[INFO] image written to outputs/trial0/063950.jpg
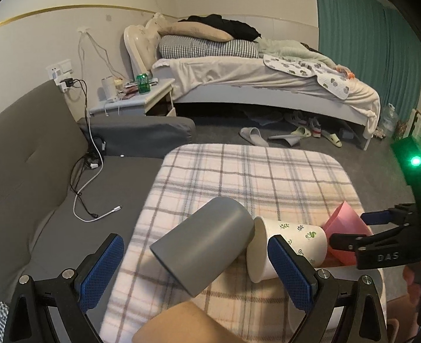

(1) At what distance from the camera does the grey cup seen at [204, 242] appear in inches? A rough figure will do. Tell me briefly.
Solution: Somewhere near 6 inches.
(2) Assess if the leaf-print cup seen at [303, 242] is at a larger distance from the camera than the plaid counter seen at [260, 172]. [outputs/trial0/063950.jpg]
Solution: No
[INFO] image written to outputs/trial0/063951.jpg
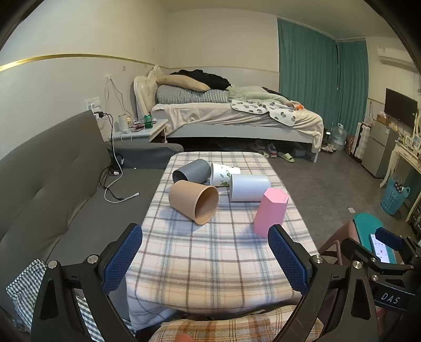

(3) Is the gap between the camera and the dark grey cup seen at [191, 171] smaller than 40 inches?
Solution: Yes
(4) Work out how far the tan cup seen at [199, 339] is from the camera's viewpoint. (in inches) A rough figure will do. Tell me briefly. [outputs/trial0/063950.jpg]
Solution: About 3 inches from the camera.
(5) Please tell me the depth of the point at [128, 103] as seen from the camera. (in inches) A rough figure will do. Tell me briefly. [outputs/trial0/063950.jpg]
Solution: Depth: 32 inches.
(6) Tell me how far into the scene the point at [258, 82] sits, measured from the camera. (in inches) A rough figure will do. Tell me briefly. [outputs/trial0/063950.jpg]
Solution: 46 inches from the camera.
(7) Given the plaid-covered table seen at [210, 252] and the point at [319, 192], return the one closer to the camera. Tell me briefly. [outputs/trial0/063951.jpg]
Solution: Closer: the plaid-covered table seen at [210, 252]
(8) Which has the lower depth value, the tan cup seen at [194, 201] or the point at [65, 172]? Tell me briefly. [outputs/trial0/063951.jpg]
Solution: Closer: the tan cup seen at [194, 201]
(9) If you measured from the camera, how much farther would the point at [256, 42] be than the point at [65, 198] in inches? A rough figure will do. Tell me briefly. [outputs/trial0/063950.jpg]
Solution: About 31 inches.
